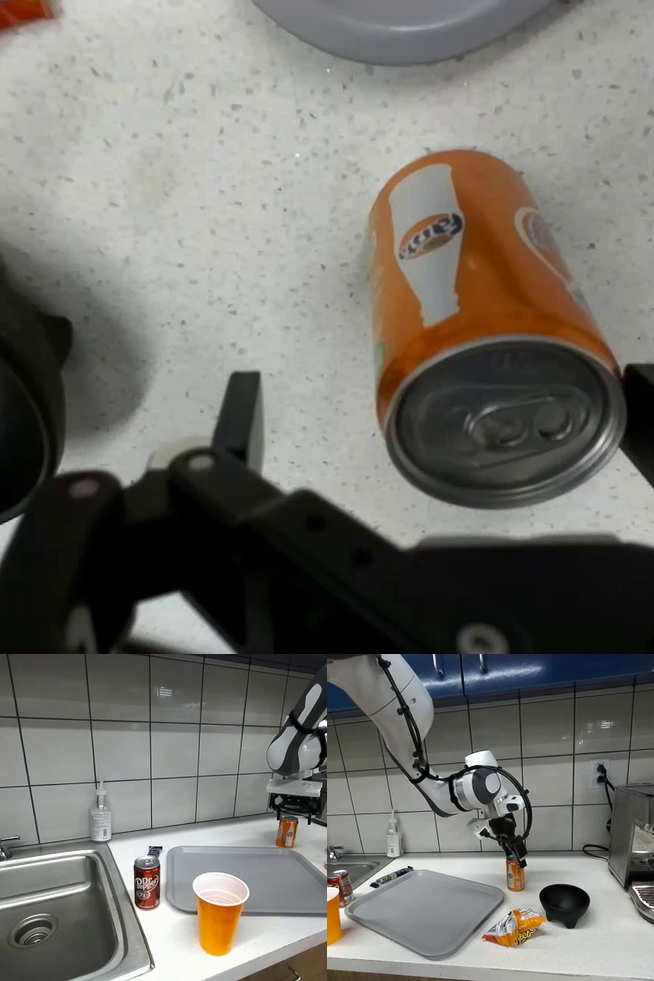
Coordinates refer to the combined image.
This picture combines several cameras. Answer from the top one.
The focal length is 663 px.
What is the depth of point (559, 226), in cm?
23.4
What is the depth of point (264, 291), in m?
0.256
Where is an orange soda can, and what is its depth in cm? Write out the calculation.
Position in the image: (470, 263)
Opposite edges: (377, 384), (571, 285)
Apparent size = sqrt((571 - 377)^2 + (384 - 285)^2) = 218 px
Physical size: about 5.1 cm
Depth = focal length * physical size / apparent size = 663 * 5.1 / 218 = 15.5 cm
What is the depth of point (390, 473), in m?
0.312
